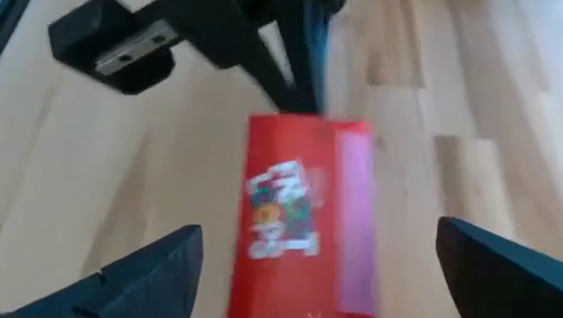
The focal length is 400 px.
[request] From the surface at (204, 236), how far is the surface at (26, 67)? Reply in plain English.
[reply] The surface at (204, 236) and the surface at (26, 67) sit about 187 mm from each other.
[request] How far does the camera sit from the surface at (451, 79)? Reply in plain English.
[reply] The surface at (451, 79) is at a depth of 302 mm.
[request] How far does the camera sit from the surface at (204, 236)? Reply in plain English.
[reply] Along the camera's viewing axis, the surface at (204, 236) is 232 mm out.
[request] Roughly how much farther back than the surface at (540, 263) is the surface at (26, 67)? Reply in plain English.
[reply] The surface at (26, 67) sits deeper in the scene than the surface at (540, 263), by 211 mm.
